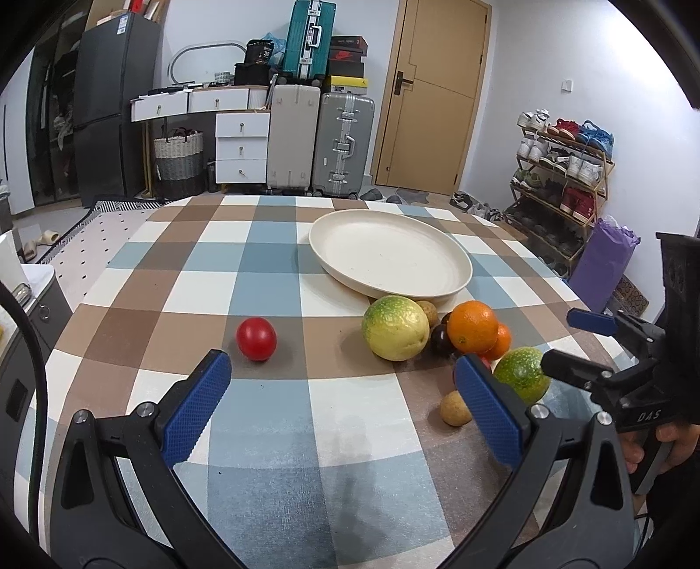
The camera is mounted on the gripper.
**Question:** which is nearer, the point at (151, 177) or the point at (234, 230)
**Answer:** the point at (234, 230)

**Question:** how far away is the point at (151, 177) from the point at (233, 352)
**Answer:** 2290 mm

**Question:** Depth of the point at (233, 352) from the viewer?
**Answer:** 218 mm

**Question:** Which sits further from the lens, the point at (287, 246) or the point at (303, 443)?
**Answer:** the point at (287, 246)

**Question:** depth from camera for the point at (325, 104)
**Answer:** 1628 mm

